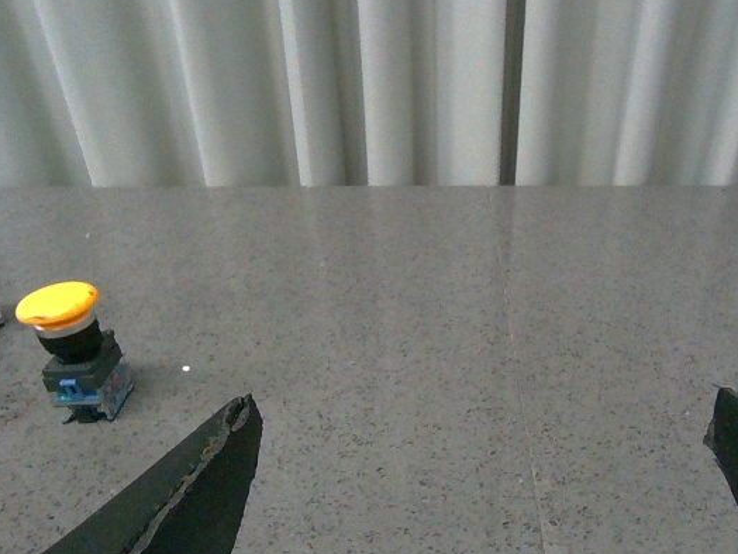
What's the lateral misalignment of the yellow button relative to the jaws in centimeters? 19.9 cm to the left
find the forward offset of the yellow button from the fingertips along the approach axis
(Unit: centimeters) About 16.7 cm
